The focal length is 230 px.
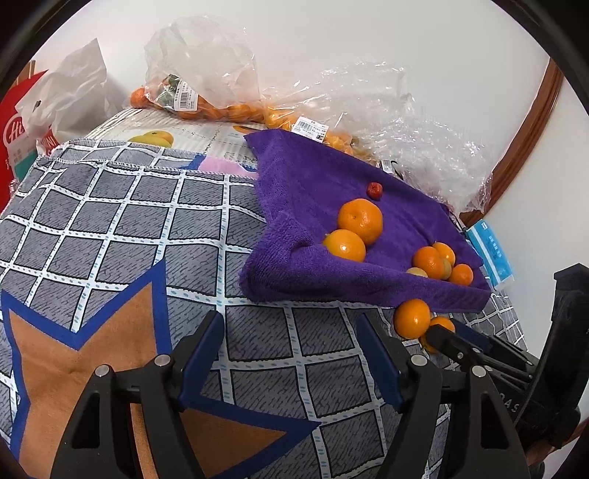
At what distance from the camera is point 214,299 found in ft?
0.404

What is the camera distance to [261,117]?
34.0 cm

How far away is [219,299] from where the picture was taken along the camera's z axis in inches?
4.90

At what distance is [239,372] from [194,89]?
31.7 centimetres

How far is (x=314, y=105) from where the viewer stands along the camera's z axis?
1.087 feet

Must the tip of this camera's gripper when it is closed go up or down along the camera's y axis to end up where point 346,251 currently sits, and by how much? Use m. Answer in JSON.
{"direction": "up", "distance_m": 0.038}

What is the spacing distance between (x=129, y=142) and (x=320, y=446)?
11.93 inches

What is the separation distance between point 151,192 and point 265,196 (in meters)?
0.096

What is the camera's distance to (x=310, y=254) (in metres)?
0.119

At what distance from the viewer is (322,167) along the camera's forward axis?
0.909ft

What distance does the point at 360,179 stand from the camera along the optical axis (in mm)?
305

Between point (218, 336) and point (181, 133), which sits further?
point (181, 133)

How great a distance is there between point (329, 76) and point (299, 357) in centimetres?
41.1

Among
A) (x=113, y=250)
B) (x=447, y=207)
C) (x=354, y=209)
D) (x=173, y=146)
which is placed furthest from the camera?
(x=447, y=207)

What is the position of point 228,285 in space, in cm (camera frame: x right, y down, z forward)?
(-3.8, 1.8, 13.2)

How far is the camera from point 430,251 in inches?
8.31

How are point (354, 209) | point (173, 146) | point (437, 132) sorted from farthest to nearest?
point (437, 132)
point (173, 146)
point (354, 209)

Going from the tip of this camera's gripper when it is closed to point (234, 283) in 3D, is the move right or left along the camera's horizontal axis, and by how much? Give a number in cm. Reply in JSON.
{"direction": "left", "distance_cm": 3.4}

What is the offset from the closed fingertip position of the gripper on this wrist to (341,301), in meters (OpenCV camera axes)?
(0.038, -0.001, 0.032)

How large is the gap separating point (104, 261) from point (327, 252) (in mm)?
137

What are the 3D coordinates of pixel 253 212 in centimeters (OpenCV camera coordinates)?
(-3.1, -3.6, 18.0)

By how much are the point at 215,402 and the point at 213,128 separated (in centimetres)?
31.6

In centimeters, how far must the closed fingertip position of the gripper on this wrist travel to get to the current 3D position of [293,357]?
2.5

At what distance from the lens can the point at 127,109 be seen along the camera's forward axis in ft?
0.767

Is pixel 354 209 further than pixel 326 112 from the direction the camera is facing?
No

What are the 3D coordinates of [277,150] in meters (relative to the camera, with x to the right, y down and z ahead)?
(-0.013, -0.105, 0.207)

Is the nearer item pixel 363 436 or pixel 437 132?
pixel 363 436
